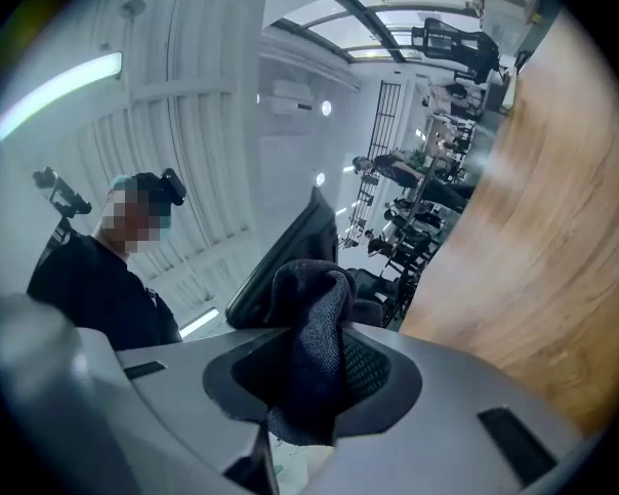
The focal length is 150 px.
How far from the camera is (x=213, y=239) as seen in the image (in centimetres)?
197.8

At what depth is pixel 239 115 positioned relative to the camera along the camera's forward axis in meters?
1.218

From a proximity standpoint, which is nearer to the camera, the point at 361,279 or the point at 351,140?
the point at 361,279

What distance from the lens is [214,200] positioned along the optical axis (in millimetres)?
1734

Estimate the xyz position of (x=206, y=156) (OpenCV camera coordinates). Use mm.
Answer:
(-1155, -1008, 1396)

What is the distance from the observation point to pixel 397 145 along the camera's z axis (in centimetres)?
453.4

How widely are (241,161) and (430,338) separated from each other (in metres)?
2.057

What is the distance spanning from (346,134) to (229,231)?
645.0 centimetres

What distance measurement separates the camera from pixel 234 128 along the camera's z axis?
1.346 meters

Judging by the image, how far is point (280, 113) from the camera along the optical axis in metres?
3.649

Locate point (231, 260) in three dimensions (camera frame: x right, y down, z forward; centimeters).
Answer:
(-128.2, 21.9, 238.2)

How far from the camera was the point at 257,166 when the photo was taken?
5.516ft

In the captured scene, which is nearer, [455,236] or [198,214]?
[455,236]

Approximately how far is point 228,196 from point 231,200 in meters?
0.075

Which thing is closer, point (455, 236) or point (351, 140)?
point (455, 236)

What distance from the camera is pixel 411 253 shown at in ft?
7.604

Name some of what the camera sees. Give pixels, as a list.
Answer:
- calculator (284, 261)
- cloth (312, 340)

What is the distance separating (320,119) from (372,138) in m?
2.193
